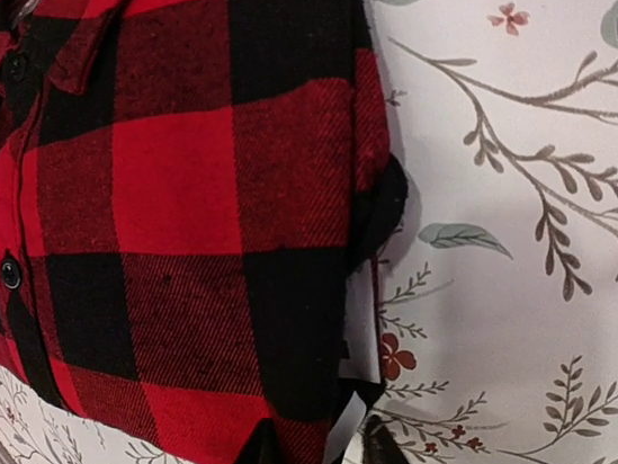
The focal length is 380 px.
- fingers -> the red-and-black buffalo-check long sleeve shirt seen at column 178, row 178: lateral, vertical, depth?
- Left 0.036 metres, up 0.060 metres, forward 0.029 metres.
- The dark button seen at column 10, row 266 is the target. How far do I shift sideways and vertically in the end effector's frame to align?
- Left 0.114 metres, up 0.029 metres.
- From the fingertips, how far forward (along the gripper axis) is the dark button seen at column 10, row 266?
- Approx. 0.035 metres.
